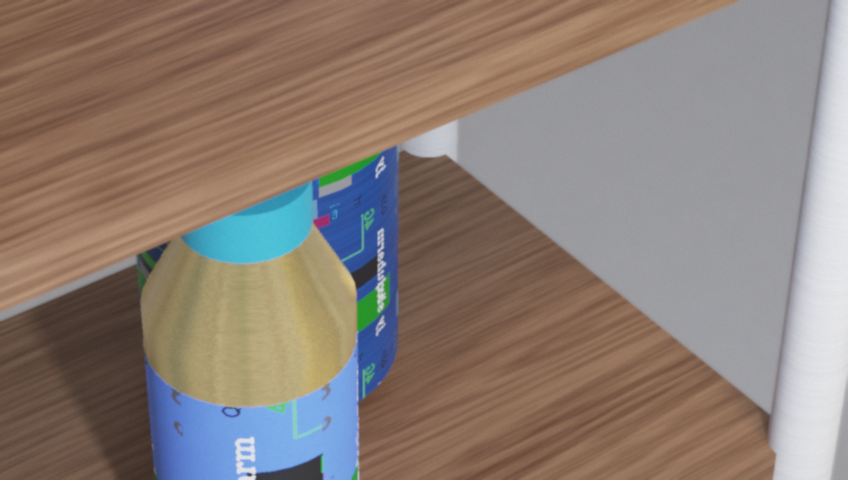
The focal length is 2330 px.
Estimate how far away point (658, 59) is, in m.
2.595
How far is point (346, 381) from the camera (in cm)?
53.0
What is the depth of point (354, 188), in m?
0.566
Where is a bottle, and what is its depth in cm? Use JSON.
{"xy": [253, 350], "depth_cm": 50.8}
